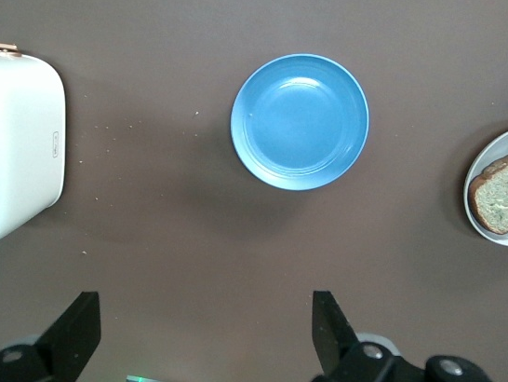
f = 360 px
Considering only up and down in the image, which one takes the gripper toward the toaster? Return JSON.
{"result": "up"}
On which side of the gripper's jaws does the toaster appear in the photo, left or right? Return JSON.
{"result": "left"}
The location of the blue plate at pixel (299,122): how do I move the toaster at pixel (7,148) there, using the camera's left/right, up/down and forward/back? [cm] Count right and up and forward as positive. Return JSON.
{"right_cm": 35.5, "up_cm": 4.4, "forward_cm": 13.4}
